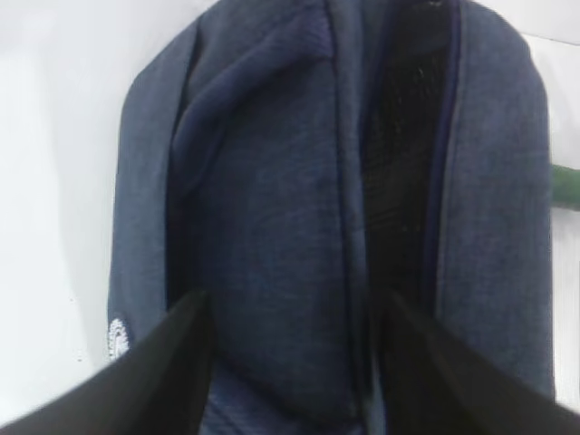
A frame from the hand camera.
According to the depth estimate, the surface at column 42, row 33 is 164 mm from the camera.
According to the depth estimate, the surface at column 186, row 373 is 93 mm from the camera.
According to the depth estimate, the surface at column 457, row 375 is 77 mm from the camera.
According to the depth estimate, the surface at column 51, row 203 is 162 mm from the camera.
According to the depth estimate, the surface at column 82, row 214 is 167 mm from the camera.
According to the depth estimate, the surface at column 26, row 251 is 157 mm from the camera.
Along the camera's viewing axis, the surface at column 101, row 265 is 170 mm out.
